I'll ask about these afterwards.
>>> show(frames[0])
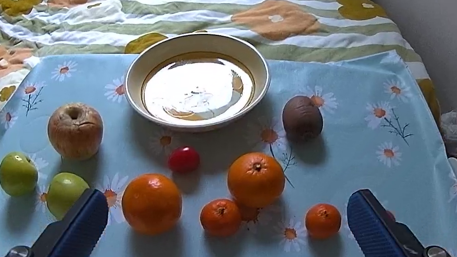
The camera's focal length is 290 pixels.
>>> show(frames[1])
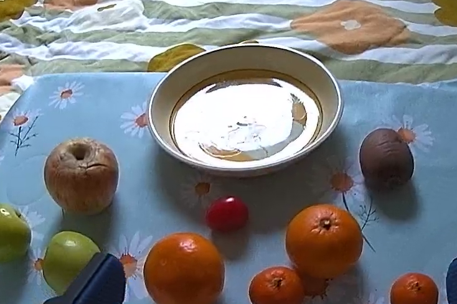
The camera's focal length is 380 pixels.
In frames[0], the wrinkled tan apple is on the left.
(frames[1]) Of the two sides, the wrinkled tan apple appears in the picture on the left.
